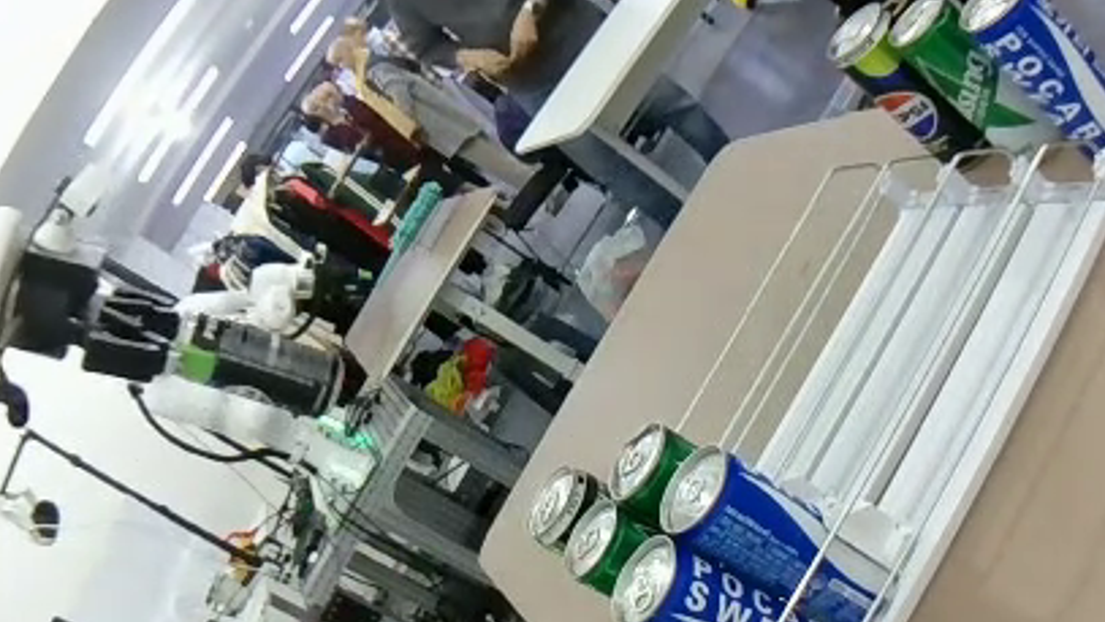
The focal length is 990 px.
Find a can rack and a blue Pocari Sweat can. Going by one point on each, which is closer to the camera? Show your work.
Can rack: at (891, 430), depth ≈ 62.0 cm
Blue Pocari Sweat can: at (723, 509), depth ≈ 48.3 cm
Depths: 48.3 < 62.0
Closer to the camera: blue Pocari Sweat can
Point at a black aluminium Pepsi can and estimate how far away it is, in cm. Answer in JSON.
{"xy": [862, 50], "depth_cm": 64.9}
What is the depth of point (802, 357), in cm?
77.1
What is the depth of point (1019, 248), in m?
0.602
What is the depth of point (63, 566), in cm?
244.8
